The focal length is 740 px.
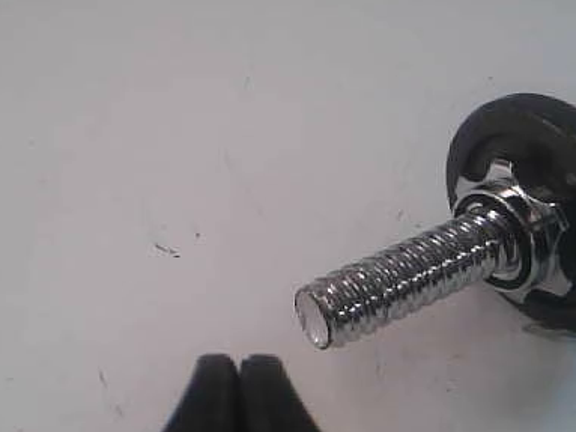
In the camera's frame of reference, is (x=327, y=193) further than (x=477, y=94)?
No

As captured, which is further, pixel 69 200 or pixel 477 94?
pixel 477 94

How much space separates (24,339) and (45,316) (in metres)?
0.01

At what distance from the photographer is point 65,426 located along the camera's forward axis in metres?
0.24

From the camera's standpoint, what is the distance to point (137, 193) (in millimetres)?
338

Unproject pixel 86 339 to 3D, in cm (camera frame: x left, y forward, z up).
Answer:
(7.5, 27.3, -4.6)

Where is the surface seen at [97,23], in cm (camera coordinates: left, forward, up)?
(12.3, 46.8, 12.4)

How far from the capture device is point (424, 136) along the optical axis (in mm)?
382

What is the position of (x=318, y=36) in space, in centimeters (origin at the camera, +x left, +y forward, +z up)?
(-1.8, 46.2, 11.1)

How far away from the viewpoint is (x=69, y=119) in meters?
0.38

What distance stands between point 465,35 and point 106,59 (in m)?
0.22

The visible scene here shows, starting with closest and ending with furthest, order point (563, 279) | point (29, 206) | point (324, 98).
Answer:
point (563, 279) → point (29, 206) → point (324, 98)

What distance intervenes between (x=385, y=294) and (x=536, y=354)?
0.277 feet

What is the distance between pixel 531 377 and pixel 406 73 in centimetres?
21.2

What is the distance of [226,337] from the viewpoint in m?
0.28

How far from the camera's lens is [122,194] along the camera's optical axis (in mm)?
338

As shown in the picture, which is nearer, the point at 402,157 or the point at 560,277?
the point at 560,277

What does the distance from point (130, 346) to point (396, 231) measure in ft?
0.41

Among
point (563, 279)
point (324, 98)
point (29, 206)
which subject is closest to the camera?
point (563, 279)

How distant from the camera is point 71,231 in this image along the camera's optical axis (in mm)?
317

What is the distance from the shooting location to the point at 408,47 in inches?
17.90

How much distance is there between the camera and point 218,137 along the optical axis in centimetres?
37.5

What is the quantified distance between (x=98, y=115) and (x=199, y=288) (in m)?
0.14
